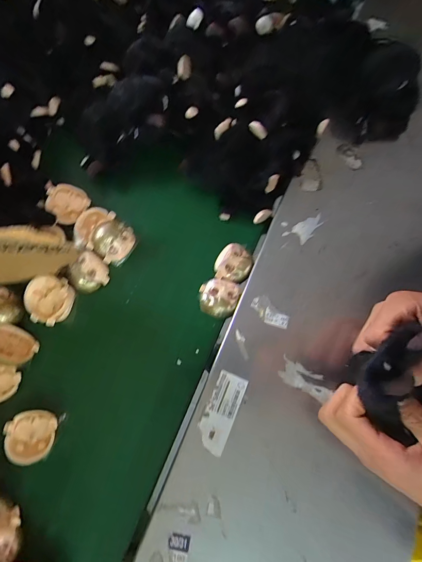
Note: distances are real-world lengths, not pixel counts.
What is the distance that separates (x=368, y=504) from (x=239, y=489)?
12.4 centimetres

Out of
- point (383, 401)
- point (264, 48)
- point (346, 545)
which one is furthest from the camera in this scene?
point (264, 48)

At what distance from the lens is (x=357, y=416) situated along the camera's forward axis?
25.9cm

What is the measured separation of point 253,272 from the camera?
371mm

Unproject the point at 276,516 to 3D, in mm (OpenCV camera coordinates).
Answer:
(63, 225, 298)

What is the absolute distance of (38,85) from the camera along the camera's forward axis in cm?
41.4

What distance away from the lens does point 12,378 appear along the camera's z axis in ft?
1.115

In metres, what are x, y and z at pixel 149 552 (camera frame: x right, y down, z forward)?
(-0.057, 0.254, 0.291)

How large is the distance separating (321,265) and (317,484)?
0.232 meters

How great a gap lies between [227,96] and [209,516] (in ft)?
1.551

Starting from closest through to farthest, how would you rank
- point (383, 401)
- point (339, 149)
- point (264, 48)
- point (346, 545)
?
1. point (383, 401)
2. point (346, 545)
3. point (264, 48)
4. point (339, 149)

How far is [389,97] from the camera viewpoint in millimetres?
400

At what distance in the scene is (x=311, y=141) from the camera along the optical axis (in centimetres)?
40.9

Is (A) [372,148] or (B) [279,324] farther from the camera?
(A) [372,148]

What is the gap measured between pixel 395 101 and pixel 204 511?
1.713 ft

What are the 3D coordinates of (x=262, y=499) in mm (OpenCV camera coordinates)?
(50, 213, 303)

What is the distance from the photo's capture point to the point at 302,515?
299mm

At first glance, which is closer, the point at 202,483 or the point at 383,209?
the point at 202,483

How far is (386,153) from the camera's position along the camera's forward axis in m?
0.426

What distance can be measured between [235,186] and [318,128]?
0.431 ft

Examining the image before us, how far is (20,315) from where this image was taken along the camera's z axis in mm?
360

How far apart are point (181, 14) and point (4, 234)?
15.96 inches
